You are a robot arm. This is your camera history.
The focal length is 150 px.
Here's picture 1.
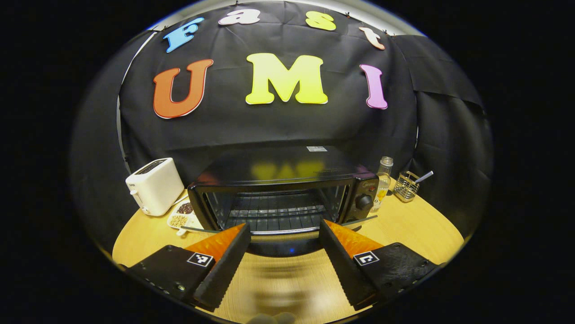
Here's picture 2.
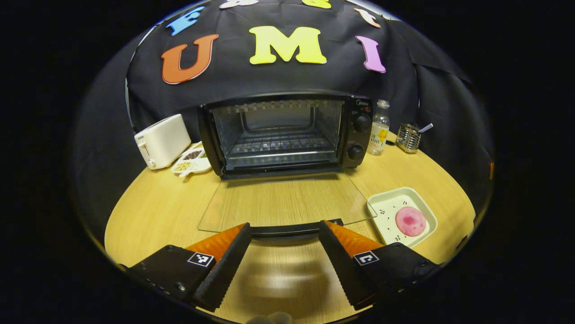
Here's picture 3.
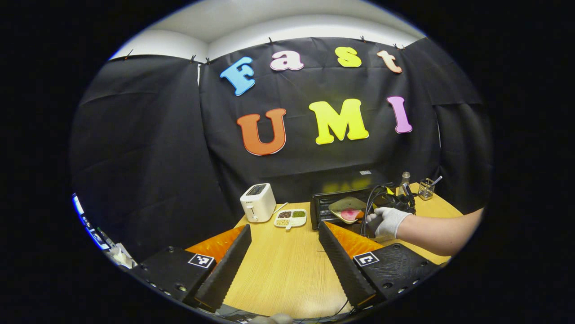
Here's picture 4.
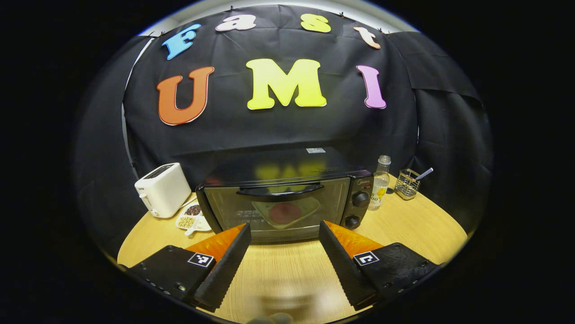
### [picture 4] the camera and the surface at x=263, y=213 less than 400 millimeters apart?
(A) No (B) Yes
(B) Yes

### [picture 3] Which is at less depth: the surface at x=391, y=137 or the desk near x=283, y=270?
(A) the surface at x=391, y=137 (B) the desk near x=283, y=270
(B) the desk near x=283, y=270

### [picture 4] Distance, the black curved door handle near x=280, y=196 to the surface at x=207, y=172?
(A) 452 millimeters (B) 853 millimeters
(A) 452 millimeters

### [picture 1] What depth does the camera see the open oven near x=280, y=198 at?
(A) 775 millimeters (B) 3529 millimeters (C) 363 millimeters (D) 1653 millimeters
(C) 363 millimeters

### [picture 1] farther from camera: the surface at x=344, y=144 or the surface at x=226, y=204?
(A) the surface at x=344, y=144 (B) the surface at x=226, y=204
(A) the surface at x=344, y=144

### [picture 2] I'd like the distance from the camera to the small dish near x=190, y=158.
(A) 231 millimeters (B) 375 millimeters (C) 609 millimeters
(B) 375 millimeters

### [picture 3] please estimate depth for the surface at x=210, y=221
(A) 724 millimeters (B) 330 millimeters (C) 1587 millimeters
(A) 724 millimeters

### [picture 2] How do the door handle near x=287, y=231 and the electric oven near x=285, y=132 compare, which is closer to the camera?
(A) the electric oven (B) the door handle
(B) the door handle

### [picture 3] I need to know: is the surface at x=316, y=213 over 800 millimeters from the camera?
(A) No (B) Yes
(A) No

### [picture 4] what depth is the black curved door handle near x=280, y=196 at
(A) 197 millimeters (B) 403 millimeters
(A) 197 millimeters

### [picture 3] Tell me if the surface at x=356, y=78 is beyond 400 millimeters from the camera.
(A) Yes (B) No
(A) Yes

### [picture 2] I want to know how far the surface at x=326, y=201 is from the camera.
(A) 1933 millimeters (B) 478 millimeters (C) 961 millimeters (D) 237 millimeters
(D) 237 millimeters

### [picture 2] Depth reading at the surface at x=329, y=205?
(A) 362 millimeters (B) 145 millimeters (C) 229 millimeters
(C) 229 millimeters

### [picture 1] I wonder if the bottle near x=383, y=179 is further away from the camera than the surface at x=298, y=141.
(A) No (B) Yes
(A) No

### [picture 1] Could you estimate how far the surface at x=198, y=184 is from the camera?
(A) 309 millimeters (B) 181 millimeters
(B) 181 millimeters

